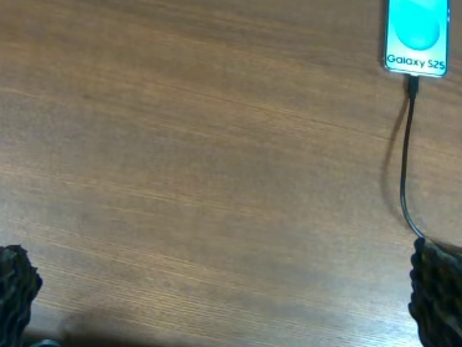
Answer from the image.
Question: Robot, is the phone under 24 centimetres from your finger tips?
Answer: no

